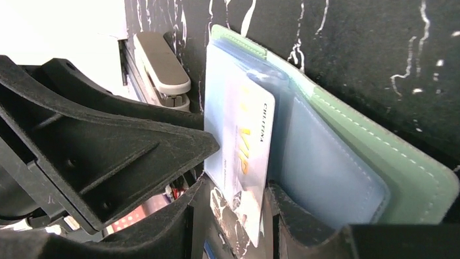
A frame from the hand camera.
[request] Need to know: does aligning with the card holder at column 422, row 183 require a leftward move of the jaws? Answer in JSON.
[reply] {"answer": false}
